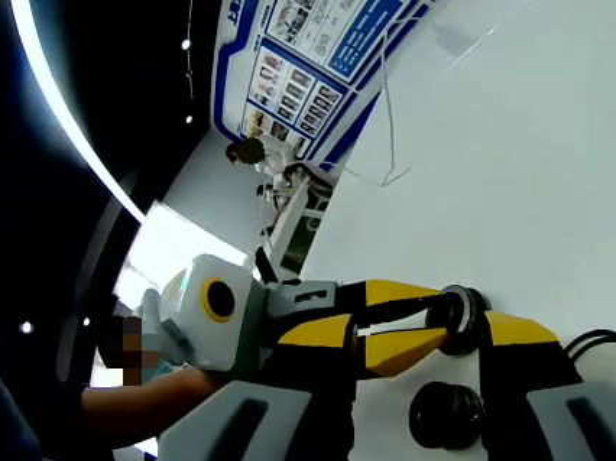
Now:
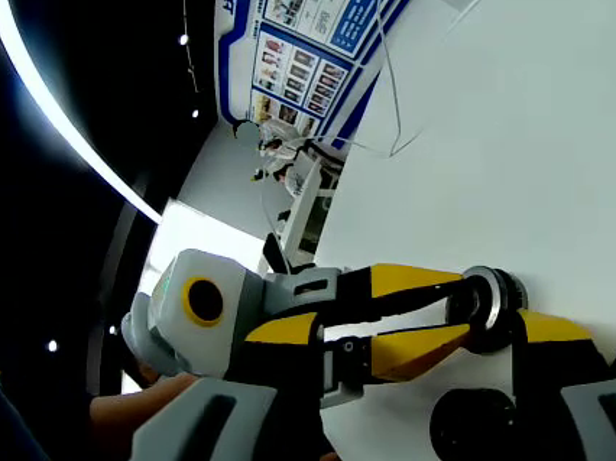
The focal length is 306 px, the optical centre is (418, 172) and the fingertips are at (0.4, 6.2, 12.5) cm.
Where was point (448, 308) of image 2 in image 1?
[428, 317]
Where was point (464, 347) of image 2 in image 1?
[439, 349]
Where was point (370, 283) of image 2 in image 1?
[365, 295]
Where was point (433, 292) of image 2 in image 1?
[416, 304]
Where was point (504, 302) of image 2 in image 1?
[472, 314]
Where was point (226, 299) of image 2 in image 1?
[237, 301]
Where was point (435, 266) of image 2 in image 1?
[419, 283]
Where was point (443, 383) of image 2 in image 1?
[421, 378]
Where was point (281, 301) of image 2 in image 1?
[281, 307]
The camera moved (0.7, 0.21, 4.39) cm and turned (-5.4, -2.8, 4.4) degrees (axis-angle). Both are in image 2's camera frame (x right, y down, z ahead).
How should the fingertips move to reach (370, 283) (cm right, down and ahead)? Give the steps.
Same point in image 1: (365, 295)
Lens distortion: too large to triangulate
Estimated depth: about 15.0 cm
Right of the camera: about -2.5 cm
Down from the camera: about 5.8 cm
From the fingertips = (right, down, depth) - fingertips = (-2.5, 5.8, 15.0) - (0.4, 6.2, 12.5) = (-2.9, -0.4, 2.5) cm
Is that point where the fingertips would close? no
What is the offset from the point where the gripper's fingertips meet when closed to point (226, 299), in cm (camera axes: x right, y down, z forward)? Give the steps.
Same point in image 1: (237, 301)
Lens distortion: too large to triangulate
Estimated depth: about 13.1 cm
Right of the camera: about -10.3 cm
Down from the camera: about 6.8 cm
From the fingertips = (right, down, depth) - fingertips = (-10.3, 6.8, 13.1) - (0.4, 6.2, 12.5) = (-10.7, 0.6, 0.6) cm
Is that point where the fingertips would close? no
